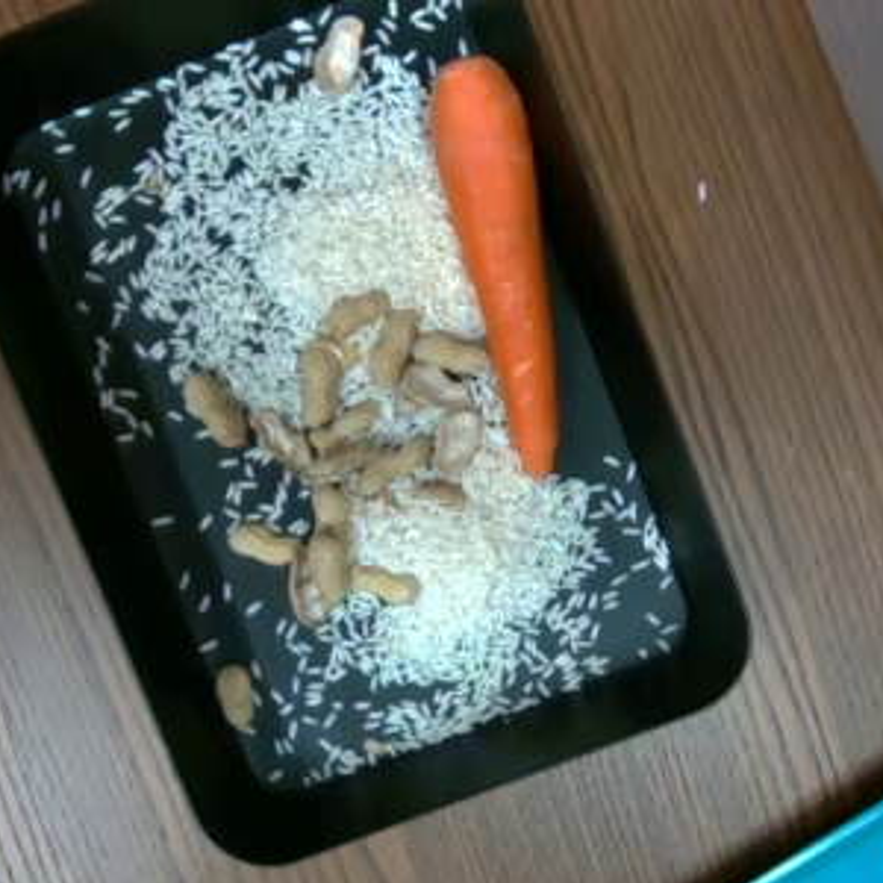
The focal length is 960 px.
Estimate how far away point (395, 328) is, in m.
0.323
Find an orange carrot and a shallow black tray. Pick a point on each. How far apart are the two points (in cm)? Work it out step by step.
Orange carrot: at (481, 130), depth ≈ 29.4 cm
Shallow black tray: at (101, 45), depth ≈ 30.3 cm
Gap across the image ≈ 12.5 cm
Depth gap = 30.3 - 29.4 = 0.9 cm
Straight-line distance = sqrt(gap across the image^2 + depth gap^2) = sqrt(12.5^2 + 0.9^2) = 12.5 cm
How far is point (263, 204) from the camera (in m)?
0.324
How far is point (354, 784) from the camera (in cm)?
33.9
